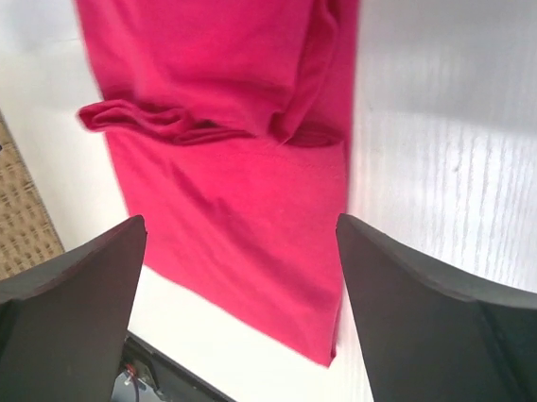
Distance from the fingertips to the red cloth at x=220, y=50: 4.6 inches.
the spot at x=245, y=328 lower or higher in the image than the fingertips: Lower.
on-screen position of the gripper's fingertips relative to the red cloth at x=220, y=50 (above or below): Below.
